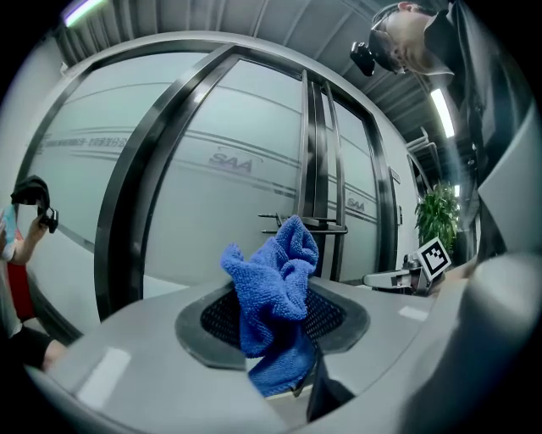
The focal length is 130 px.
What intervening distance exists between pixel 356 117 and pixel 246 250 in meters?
1.652

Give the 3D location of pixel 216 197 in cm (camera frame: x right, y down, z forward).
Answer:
(-22.0, -7.8, 49.4)

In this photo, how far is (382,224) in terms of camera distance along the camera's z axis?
2.800 feet

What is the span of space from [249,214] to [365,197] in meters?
0.847

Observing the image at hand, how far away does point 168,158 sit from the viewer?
439 mm

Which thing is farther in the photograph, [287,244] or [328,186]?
[328,186]

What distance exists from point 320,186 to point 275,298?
0.679 meters

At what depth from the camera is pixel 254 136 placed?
1.915 feet

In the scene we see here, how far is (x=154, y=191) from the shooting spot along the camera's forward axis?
0.406 meters

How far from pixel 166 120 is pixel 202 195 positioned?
1.471 feet

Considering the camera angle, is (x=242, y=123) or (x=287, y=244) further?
(x=242, y=123)

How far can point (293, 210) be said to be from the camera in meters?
0.595

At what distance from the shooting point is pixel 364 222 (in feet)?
2.543

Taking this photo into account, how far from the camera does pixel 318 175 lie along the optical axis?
2.199 ft

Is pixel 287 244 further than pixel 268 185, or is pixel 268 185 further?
pixel 268 185

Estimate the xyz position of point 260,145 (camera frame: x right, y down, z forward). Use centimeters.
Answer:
(-5.0, -35.4, 58.8)

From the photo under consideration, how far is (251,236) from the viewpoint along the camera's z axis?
1.700ft
